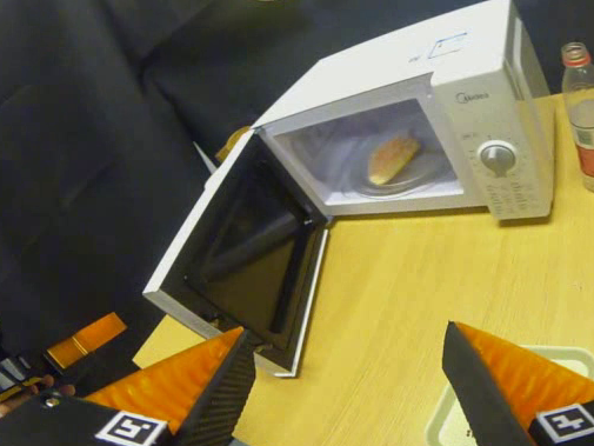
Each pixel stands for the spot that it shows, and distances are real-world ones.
1. how far between point (240, 232) and point (326, 311)
186 millimeters.
2. need distance point (542, 259) to point (65, 47)
1521 millimeters.
3. Determine the distance from point (545, 111) to point (166, 220).
1170 millimeters.
4. Is point (166, 220) or point (542, 259) the nearer one?
Point (542, 259).
5. Depth estimate for point (65, 47), please.
1043 millimeters.
6. Under 700 millimeters from the camera, point (545, 111)?
Yep.
7. Checking: how far is point (240, 232) from my camera right now?
476 millimeters.
8. How far does point (326, 311) lie from the point of view of this shot?
541 millimeters.
